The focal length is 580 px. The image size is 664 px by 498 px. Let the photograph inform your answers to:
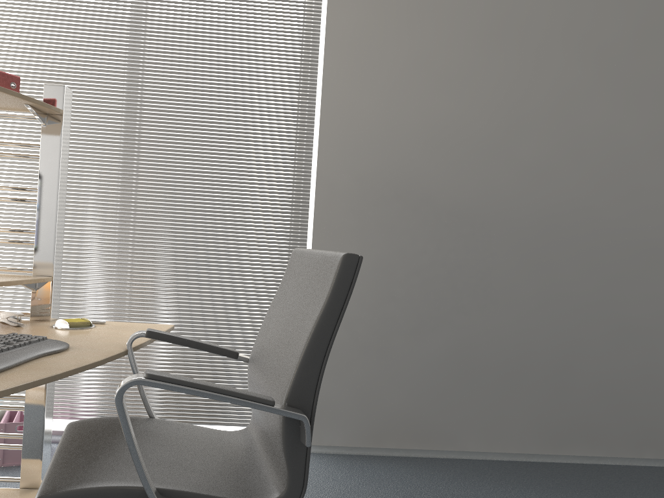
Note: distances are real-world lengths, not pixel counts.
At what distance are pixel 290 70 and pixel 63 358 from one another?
2011 millimetres

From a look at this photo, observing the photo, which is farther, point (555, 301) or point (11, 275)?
point (555, 301)

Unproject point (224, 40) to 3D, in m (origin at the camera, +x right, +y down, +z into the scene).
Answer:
(-0.56, -1.08, 2.98)

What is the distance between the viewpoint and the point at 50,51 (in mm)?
2914

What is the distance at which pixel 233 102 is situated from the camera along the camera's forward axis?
298cm

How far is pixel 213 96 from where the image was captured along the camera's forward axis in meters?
2.97

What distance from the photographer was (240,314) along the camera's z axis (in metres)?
2.99

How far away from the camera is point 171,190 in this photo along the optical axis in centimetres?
296

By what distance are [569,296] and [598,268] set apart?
0.21 m

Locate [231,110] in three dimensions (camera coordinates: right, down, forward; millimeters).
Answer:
(-520, -718, 2984)

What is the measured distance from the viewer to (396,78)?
2.97 meters

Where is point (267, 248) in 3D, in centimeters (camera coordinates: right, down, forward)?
(-34, -1, 300)

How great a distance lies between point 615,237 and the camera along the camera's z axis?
3.05 m

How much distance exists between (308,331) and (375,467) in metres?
1.74

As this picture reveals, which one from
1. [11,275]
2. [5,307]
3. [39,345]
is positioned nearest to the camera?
[39,345]

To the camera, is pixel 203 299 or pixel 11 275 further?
pixel 203 299

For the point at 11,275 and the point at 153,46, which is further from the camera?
the point at 153,46

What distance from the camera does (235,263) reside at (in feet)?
9.80

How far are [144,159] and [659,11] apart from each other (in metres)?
2.82

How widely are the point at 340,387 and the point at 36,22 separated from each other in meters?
2.41

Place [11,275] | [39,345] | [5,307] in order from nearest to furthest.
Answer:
[39,345], [11,275], [5,307]

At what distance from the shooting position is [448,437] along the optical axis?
3.00 metres

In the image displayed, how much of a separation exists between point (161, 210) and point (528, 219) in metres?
1.91
